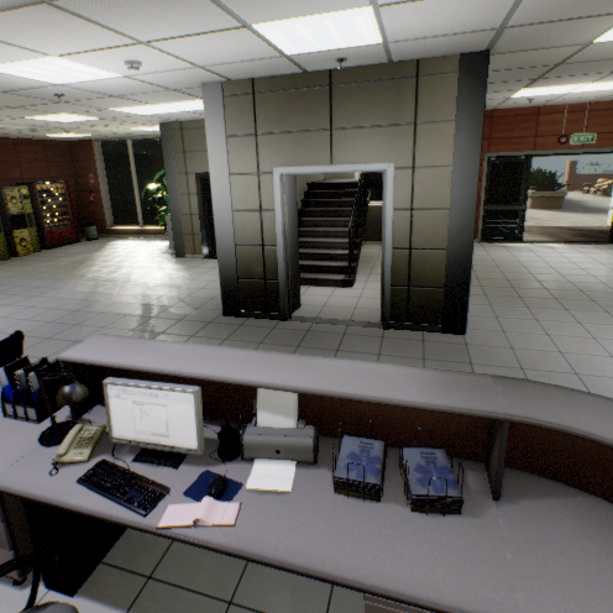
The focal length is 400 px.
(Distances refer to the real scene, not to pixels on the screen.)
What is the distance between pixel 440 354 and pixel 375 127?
2803 mm

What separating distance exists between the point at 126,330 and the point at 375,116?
443cm

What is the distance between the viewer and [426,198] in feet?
15.7

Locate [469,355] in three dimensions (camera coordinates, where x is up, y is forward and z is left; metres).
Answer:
(-0.54, 4.72, -1.87)

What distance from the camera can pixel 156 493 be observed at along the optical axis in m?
1.83

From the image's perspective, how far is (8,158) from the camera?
10808 mm

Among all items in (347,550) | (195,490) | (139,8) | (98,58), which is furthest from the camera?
(98,58)

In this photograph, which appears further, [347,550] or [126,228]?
[126,228]

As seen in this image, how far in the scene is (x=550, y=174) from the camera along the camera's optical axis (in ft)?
69.6

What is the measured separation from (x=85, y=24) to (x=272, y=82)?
96.6 inches

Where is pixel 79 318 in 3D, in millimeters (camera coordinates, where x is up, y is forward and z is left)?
(-171, 6165, 3608)

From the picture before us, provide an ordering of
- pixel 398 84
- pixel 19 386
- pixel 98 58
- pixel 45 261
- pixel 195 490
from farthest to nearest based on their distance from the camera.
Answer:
pixel 45 261, pixel 398 84, pixel 98 58, pixel 19 386, pixel 195 490

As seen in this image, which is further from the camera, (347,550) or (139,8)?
(139,8)

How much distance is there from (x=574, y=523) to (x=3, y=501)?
8.78ft

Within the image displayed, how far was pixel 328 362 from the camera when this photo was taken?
6.91 ft

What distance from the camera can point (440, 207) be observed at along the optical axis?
15.7 ft

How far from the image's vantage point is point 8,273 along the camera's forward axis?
9027mm

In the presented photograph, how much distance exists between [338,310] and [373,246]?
16.1ft

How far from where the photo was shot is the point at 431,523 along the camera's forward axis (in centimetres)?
171

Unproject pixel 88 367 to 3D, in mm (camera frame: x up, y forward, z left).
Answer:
(-373, 2436, 1357)

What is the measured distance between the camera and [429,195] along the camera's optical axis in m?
4.77

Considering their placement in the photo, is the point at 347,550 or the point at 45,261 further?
the point at 45,261

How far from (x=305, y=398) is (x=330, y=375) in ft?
0.89
